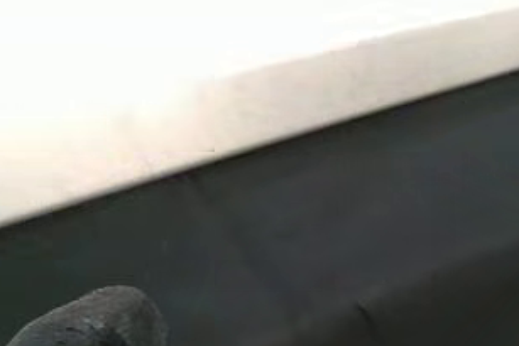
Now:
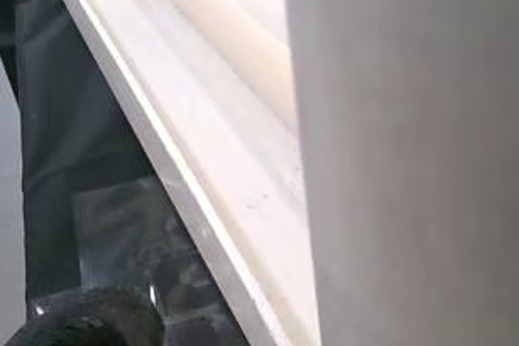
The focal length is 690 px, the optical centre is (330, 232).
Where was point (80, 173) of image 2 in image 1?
out of view
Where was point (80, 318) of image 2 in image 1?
on the gripper
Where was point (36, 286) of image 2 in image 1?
out of view
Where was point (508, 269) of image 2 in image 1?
out of view
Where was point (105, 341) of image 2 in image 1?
on the gripper
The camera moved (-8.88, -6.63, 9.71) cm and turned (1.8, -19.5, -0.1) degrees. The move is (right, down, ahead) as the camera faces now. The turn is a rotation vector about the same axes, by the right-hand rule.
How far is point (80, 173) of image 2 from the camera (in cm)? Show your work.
Match in image 1: out of view, so can't triangulate
Depth ≈ 26.4 cm
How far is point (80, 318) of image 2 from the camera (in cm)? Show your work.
Match in image 1: it moves with the camera, so can't triangulate
Depth ≈ 7.9 cm
